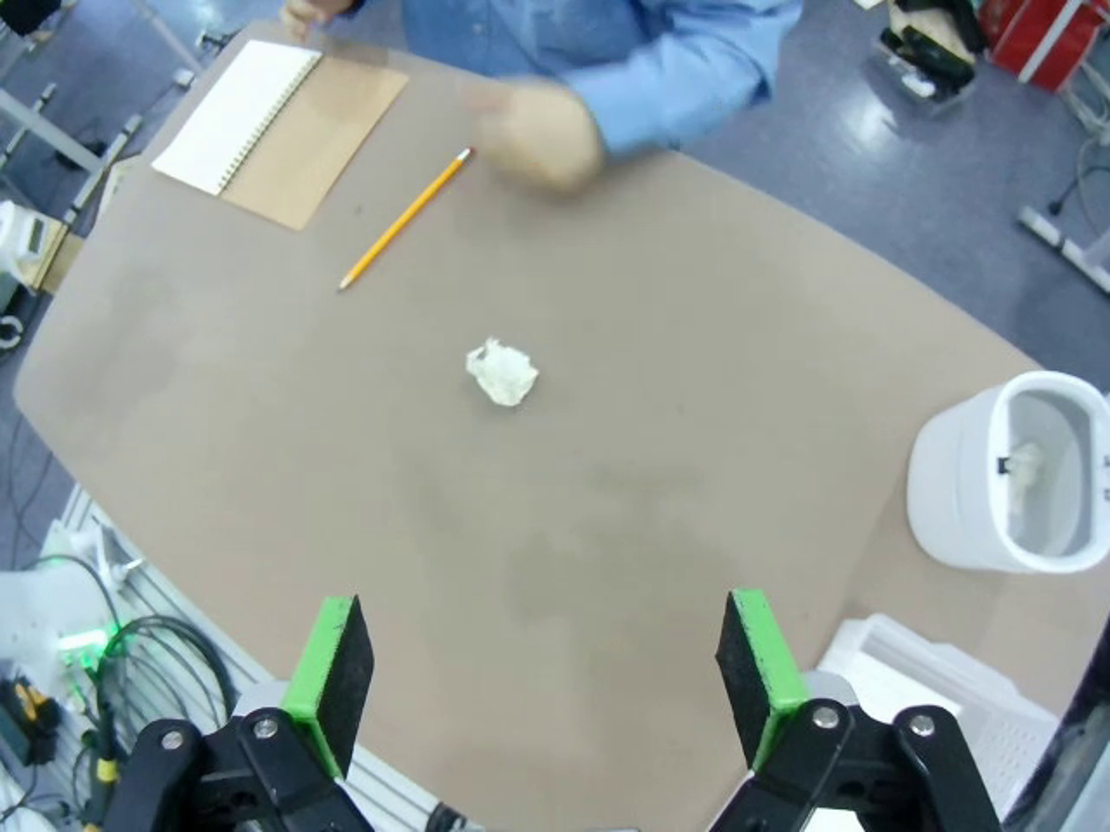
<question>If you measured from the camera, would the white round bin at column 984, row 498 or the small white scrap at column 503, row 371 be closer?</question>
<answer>Looks like the white round bin.</answer>
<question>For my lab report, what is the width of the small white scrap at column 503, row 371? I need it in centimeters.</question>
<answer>I'd estimate 4.5 cm.</answer>
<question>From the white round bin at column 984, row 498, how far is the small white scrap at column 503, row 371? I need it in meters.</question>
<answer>The distance is about 0.367 m.</answer>
